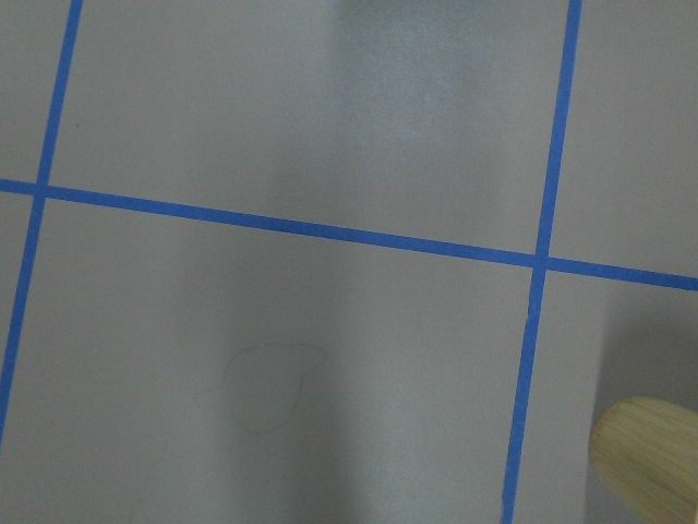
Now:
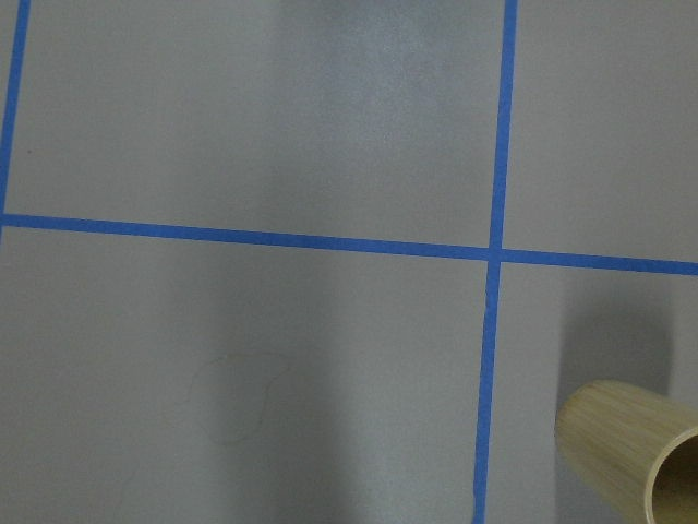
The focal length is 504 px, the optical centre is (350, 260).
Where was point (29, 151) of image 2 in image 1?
[78, 124]
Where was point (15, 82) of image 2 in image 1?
[68, 54]
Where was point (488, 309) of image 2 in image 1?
[529, 316]
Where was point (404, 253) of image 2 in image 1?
[448, 254]
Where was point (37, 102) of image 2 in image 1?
[88, 75]
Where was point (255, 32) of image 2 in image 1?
[313, 20]
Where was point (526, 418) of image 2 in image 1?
[560, 429]
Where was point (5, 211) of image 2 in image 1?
[50, 183]
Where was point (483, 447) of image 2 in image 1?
[515, 454]
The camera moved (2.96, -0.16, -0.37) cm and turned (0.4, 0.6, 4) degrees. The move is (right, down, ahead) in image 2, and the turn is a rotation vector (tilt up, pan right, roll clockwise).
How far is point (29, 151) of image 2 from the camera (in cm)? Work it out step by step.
Match in image 1: (78, 124)
Lens distortion: small
Without the rotation = (78, 124) rotated by (-0.4, -0.6, -4) degrees = (63, 147)
Parallax in x = 63 - 29 = 34 px
Pixels from centre = 63 - 350 = -287 px
Depth = (focal length * move right - pixels from centre * move ahead) / parallax = (504 * 2.96 - (-287) * (-0.37)) / 34 = (1491.84 - 106.19) / 34 = 1385.65 / 34 = 40.8 cm
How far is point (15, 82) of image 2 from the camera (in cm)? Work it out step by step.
Match in image 1: (68, 54)
Lens distortion: small
Without the rotation = (68, 54) rotated by (-0.4, -0.6, -4) degrees = (48, 77)
Parallax in x = 48 - 15 = 33 px
Pixels from centre = 48 - 350 = -302 px
Depth = (focal length * move right - pixels from centre * move ahead) / parallax = (504 * 2.96 - (-302) * (-0.37)) / 33 = (1491.84 - 111.74) / 33 = 1380.1 / 33 = 41.8 cm
